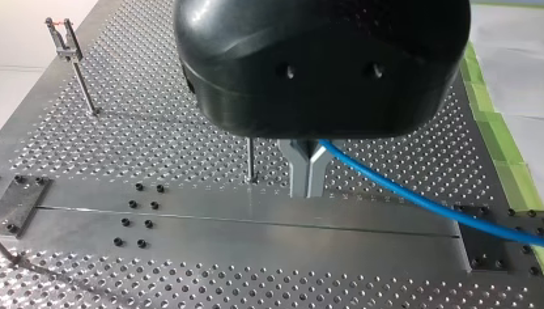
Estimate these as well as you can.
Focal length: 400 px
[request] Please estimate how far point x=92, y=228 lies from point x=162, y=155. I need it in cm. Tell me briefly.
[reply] In the real scene, point x=92, y=228 and point x=162, y=155 are separated by 15.1 cm, point to point.
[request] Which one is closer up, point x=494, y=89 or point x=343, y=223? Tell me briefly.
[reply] From the camera's viewpoint, the closer of point x=494, y=89 and point x=343, y=223 is point x=343, y=223.
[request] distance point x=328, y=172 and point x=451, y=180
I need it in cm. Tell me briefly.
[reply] The distance separating point x=328, y=172 and point x=451, y=180 is roughly 18.6 cm.
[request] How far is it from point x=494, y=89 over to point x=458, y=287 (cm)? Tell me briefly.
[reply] The real-world distance between point x=494, y=89 and point x=458, y=287 is approximately 44.6 cm.
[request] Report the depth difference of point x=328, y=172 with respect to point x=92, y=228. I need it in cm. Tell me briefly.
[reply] The depth gap between point x=92, y=228 and the farther point x=328, y=172 is 8.0 cm.
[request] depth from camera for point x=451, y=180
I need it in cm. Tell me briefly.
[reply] Point x=451, y=180 is at a depth of 60.1 cm.
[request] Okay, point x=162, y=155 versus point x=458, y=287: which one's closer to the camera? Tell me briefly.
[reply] Out of point x=162, y=155 and point x=458, y=287, closest to the camera is point x=458, y=287.
